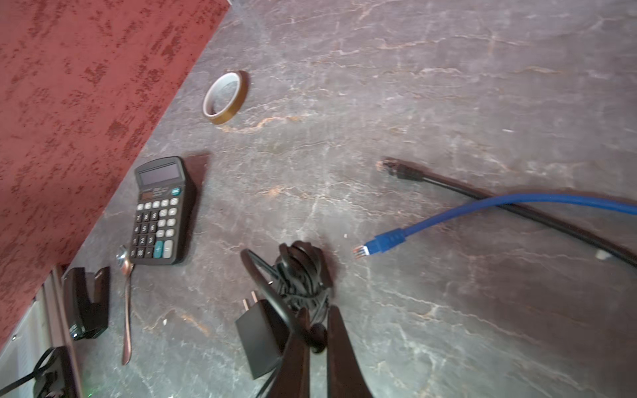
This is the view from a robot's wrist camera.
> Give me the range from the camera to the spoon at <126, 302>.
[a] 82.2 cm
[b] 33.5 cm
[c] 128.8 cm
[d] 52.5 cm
b
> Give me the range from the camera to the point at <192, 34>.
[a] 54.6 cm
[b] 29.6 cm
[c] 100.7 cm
a
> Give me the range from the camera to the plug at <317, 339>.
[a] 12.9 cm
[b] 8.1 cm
b
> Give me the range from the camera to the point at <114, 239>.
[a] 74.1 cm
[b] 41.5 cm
b
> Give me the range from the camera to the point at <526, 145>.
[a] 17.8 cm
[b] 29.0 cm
a
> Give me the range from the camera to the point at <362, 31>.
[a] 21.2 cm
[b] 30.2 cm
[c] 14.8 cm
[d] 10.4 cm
b
